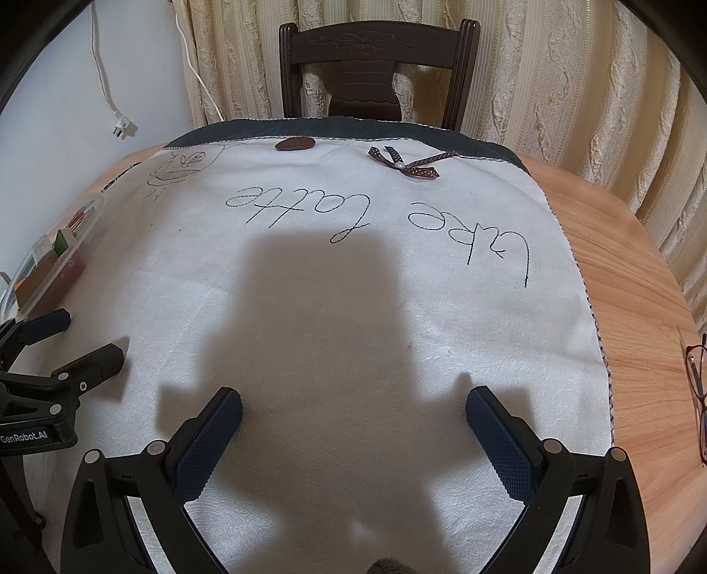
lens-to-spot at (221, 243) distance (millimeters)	175
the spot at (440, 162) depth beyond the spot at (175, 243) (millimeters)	62
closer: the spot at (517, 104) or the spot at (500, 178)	spot at (500, 178)
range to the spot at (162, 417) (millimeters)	102
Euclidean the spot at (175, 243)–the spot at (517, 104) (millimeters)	603
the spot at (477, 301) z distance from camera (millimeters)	142
